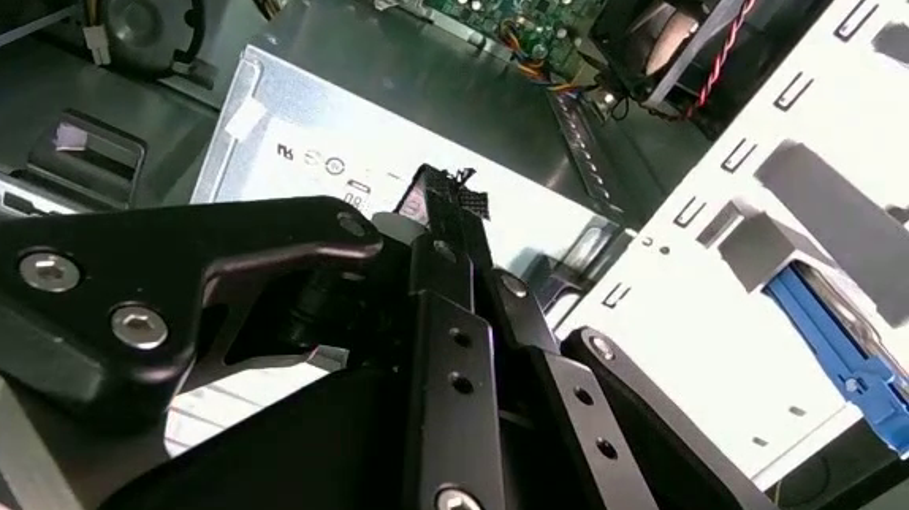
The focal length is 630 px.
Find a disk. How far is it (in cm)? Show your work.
Position in the image: (848, 357)
Endpoints: (828, 376), (876, 337)
Size in the image = √((876 − 828)² + (376 − 337)²) = 62 px
Real size ≈ 3.0 cm
Distance from the camera = focal length × real size ÷ size in the image = 630 × 3.0 ÷ 62 = 30.5 cm
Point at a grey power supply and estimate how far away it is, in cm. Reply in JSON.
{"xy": [374, 111], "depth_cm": 20.0}
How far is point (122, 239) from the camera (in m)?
0.08
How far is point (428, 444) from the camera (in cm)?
7.0
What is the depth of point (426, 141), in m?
0.20
